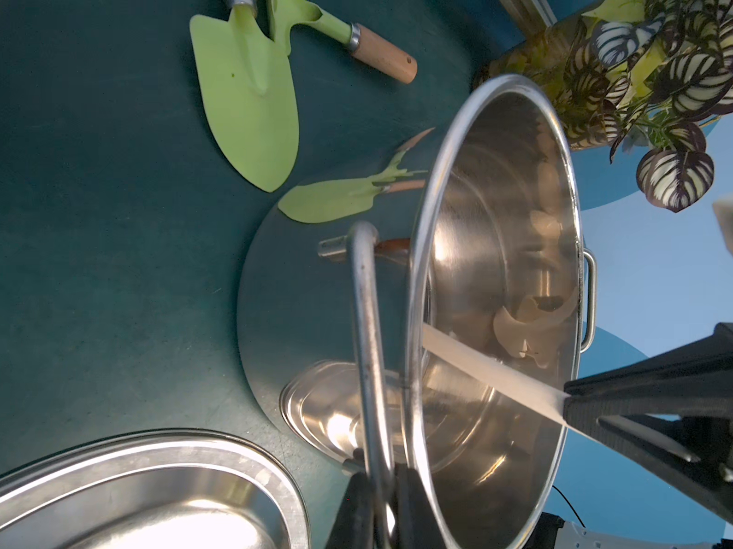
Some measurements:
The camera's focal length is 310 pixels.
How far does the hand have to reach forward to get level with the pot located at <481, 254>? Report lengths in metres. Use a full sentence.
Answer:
Looking down the gripper's axis, the fingertips are behind the pot located at <481, 254> by 0.225 m.
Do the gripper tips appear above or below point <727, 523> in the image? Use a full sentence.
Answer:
The gripper tips appear above point <727, 523> in the image.
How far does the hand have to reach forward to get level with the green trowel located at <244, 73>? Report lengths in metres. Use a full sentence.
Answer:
Looking down the gripper's axis, the fingertips are behind the green trowel located at <244, 73> by 0.189 m.
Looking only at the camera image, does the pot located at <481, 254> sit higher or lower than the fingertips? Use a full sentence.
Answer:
The pot located at <481, 254> is higher in the camera image.
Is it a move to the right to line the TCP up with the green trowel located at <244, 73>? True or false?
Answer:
False.
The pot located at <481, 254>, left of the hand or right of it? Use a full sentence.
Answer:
Compared with the jaws, the pot located at <481, 254> is off to the right.
